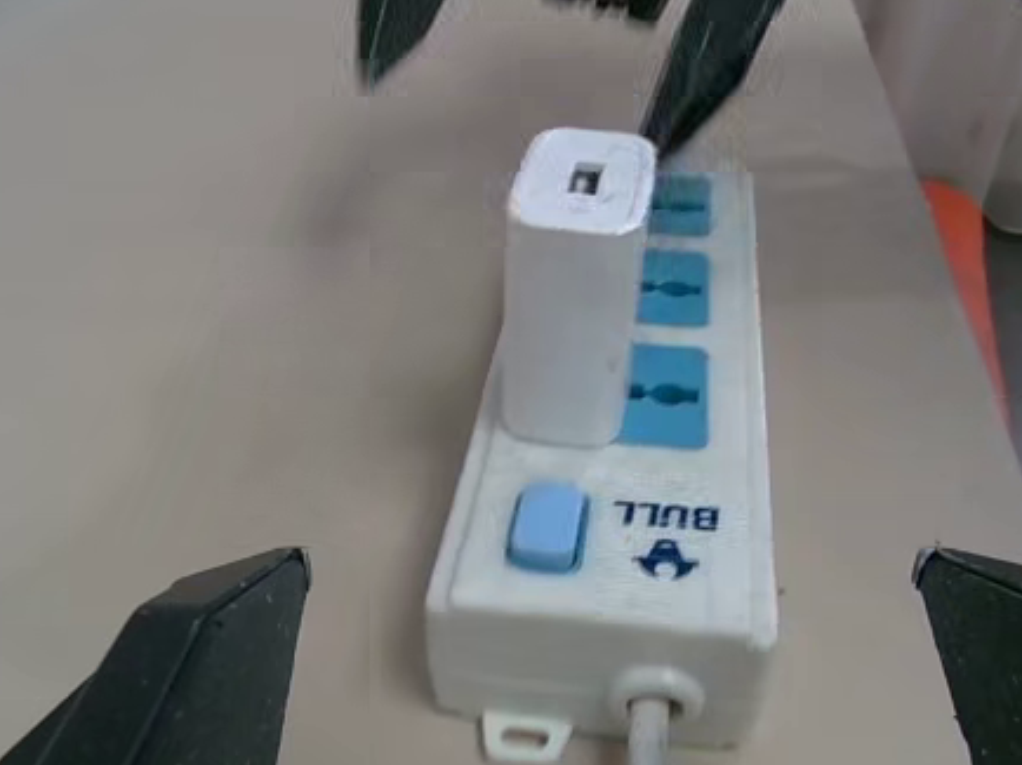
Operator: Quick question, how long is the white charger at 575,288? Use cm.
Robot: 5.7 centimeters
